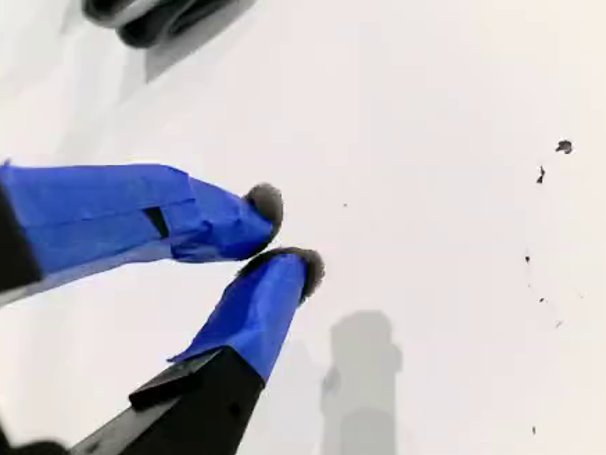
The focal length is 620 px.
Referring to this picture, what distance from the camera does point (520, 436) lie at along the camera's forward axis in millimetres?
126

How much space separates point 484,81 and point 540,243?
4.5 cm

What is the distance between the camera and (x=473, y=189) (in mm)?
148

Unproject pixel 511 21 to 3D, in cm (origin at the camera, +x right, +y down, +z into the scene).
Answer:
(5.3, -5.3, 15.5)

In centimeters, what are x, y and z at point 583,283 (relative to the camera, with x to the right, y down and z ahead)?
(5.8, 1.2, 12.8)

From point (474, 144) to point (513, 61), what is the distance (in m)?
0.023

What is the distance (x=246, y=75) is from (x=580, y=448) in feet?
0.537

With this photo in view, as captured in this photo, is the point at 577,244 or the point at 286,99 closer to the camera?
the point at 577,244

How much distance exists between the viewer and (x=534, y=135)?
14.4 cm

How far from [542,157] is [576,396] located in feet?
0.173

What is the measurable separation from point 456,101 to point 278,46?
0.277 feet

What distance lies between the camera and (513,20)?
0.155 metres

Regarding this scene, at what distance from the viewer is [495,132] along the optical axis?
14.9 cm

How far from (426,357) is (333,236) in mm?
45

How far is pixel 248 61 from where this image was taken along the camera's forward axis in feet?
0.752

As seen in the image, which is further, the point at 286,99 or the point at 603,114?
the point at 286,99

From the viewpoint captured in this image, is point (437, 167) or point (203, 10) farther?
point (203, 10)

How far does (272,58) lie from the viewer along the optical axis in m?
0.219

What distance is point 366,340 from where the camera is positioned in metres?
0.156

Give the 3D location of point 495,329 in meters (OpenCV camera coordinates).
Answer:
(0.042, 0.022, 0.135)

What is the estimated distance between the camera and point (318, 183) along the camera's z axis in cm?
18.3
